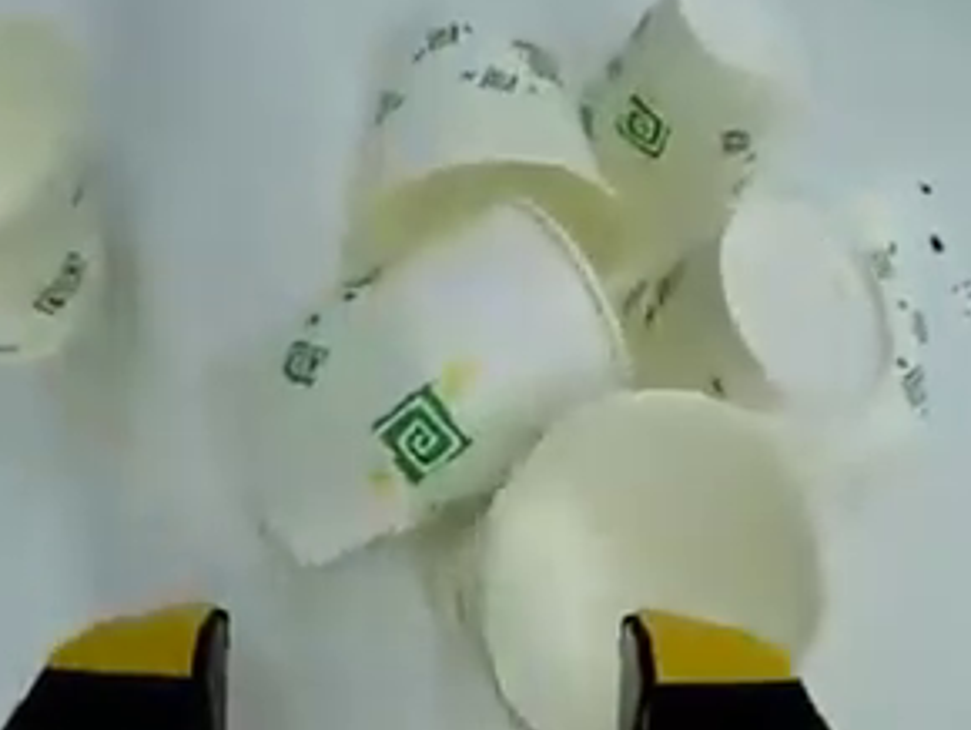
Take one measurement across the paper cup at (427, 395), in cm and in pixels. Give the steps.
Actual span ≈ 5.4 cm
Endpoints: (366, 279), (478, 493)
Apparent span = √((478 − 366)² + (493 − 279)²) = 242 px
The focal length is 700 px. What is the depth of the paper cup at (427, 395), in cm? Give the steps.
Distance from the camera = focal length × actual span / apparent span = 700 × 5.4 / 242 = 15.6 cm
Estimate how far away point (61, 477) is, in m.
0.17
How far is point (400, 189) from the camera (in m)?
0.17
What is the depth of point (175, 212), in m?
0.21
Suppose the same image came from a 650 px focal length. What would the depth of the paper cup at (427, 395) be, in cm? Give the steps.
Distance from the camera = focal length × actual span / apparent span = 650 × 5.4 / 242 = 14.5 cm
